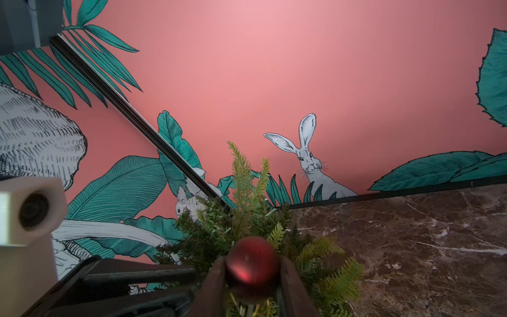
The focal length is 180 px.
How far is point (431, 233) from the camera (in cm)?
36.3
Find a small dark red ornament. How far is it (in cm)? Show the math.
Location: (252, 261)
Edges: (226, 270), (279, 270)
Apparent size = 279 - 226 = 53 px
Physical size ~ 2.4 cm
Depth = focal length * physical size / apparent size = 180 * 2.4 / 53 = 8.2 cm
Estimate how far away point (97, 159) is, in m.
0.62
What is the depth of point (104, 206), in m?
0.60
